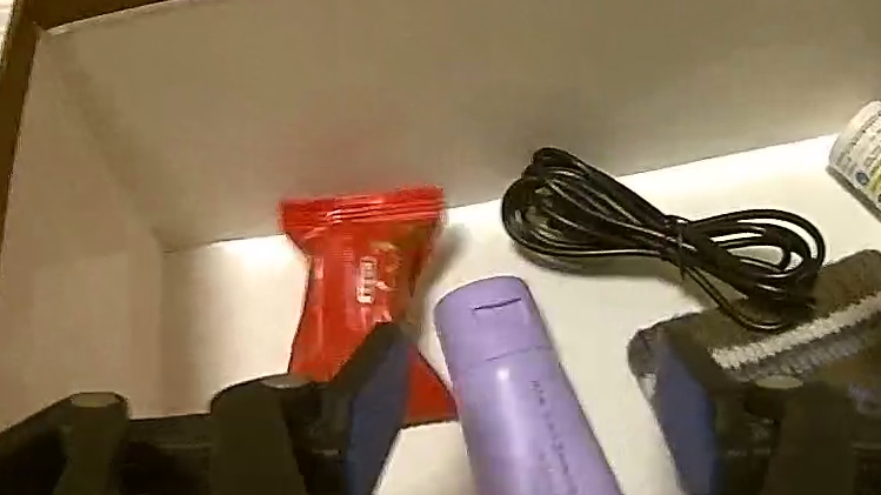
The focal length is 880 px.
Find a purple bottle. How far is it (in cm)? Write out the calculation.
Pixel: (542, 443)
Edge pixels: (472, 473), (587, 420)
Size in pixels = sqrt((587 - 472)^2 + (473 - 420)^2) = 127 px
True size ≈ 3.3 cm
Depth = focal length * true size / size in pixels = 880 * 3.3 / 127 = 22.9 cm
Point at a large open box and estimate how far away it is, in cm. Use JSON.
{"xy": [442, 44], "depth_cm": 22.2}
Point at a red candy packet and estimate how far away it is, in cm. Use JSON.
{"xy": [366, 273], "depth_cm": 23.3}
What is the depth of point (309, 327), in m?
0.23
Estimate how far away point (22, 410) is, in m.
0.14
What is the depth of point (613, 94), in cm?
25.3
